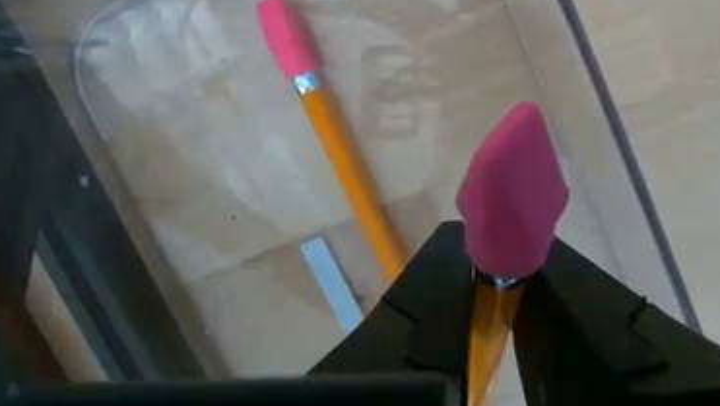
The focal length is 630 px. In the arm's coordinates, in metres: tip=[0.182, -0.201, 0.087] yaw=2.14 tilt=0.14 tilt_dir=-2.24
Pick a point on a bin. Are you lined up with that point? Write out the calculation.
Bin: at (154, 45)
Spot straight below the gripper: (475, 139)
Offset right in the picture ≈ -0.108 m
Offset up in the picture ≈ 0.030 m
Picture right, in the arm's axes = (cos(yaw), sin(yaw)) = (cos(2.14), sin(2.14)) = (-0.539, 0.842)
Picture up, in the arm's axes = (-sin(yaw), cos(yaw)) = (-0.842, -0.539)
Move = offset right × picture right + offset up × picture up = -0.108 × (-0.539, 0.842) + 0.030 × (-0.842, -0.539) = (0.033, -0.107) m
Goal = tip + move = (0.182, -0.201) + (0.033, -0.107) = (0.215, -0.308) m
Distance to move = √(0.033² + (-0.107)²) = 0.112 m
Lined up (within 0.02 m)? 0.112 ≥ 0.02, so no
